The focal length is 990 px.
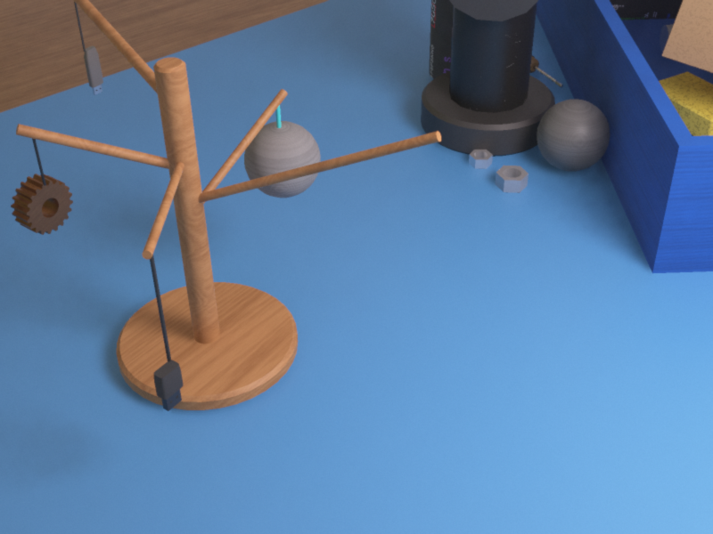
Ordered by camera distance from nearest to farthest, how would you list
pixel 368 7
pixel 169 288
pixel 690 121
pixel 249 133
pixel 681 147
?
1. pixel 249 133
2. pixel 681 147
3. pixel 169 288
4. pixel 690 121
5. pixel 368 7

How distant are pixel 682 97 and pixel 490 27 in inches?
8.51

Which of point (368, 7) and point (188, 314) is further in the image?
point (368, 7)

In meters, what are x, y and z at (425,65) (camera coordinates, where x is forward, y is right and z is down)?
(1.124, 0.078, -0.228)

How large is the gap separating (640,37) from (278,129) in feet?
2.033

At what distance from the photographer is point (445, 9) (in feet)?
3.367

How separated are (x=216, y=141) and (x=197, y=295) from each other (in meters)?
0.326

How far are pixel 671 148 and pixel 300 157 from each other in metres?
0.284

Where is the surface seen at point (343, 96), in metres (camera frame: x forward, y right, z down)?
(1.067, -0.014, -0.183)

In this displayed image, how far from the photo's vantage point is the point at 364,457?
0.659 metres

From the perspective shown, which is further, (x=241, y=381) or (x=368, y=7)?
(x=368, y=7)

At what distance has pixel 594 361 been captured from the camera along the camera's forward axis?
73.0 cm

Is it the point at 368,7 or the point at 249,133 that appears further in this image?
the point at 368,7

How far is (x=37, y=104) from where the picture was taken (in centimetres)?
106.2

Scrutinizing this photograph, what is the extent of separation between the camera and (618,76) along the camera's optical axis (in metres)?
0.892

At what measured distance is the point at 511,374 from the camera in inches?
28.38

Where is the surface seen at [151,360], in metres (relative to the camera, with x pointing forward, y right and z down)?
(0.717, -0.148, 0.068)

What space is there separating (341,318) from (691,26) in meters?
0.410

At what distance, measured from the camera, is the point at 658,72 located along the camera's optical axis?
3.595ft

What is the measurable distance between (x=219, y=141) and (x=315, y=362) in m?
0.344

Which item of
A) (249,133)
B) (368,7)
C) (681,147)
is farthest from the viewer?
(368,7)

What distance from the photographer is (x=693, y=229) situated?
78.8 cm

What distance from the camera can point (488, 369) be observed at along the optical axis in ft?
2.378
